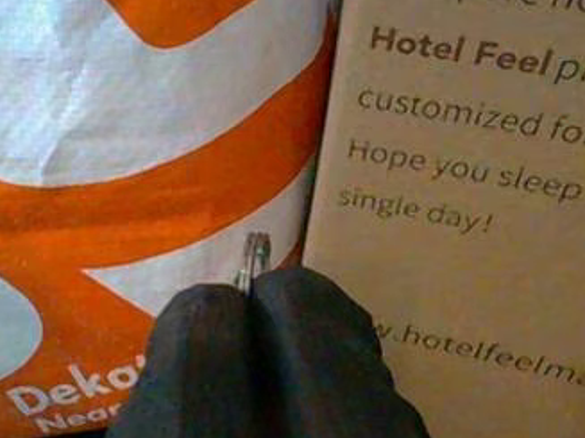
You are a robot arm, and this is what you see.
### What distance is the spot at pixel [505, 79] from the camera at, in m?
0.171

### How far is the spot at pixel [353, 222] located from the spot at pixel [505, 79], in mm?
55

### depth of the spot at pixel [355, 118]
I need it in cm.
18.5

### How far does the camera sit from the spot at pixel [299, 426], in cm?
6.7

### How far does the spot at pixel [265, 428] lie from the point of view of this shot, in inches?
2.8

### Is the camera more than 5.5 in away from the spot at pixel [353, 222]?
Yes

